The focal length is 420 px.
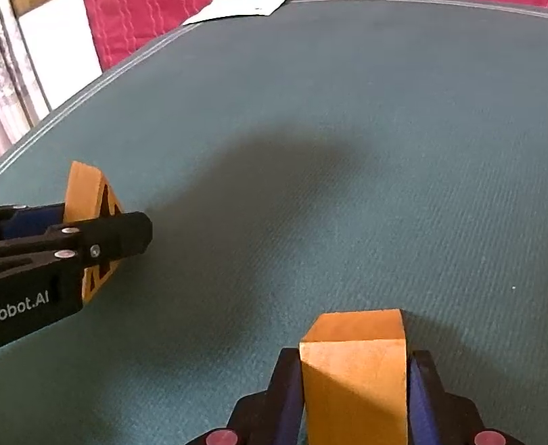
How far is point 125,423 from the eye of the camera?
137 millimetres

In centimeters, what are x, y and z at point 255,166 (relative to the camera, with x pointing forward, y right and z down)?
(23.7, -1.1, -3.2)

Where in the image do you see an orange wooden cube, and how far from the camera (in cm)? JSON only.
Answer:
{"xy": [354, 392], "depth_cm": 10.5}

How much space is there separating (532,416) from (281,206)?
0.477 ft

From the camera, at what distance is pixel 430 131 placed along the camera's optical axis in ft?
0.749

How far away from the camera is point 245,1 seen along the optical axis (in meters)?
0.556

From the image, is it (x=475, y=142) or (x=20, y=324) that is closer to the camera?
(x=20, y=324)

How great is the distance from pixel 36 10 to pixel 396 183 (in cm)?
191.4

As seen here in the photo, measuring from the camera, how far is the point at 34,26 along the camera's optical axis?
1.514 m

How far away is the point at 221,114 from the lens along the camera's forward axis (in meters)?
0.298

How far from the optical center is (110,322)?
0.577 feet

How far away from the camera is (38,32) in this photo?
152.6 cm

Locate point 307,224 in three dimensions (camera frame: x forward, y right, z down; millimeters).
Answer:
(191, 15, 1)

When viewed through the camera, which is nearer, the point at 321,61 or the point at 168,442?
the point at 168,442

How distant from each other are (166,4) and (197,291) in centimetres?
71.9

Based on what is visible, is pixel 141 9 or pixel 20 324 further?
pixel 141 9

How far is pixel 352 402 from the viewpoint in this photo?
0.105 meters

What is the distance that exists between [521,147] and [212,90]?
0.243 meters
